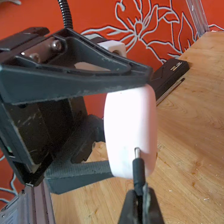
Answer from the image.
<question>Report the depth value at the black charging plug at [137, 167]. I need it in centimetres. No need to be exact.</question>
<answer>10 cm</answer>
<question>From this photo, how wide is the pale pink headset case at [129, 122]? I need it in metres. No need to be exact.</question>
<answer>0.03 m</answer>
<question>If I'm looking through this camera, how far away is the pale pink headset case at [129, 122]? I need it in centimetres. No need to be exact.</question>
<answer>11 cm</answer>
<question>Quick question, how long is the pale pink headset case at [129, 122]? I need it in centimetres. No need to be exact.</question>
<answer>5 cm</answer>
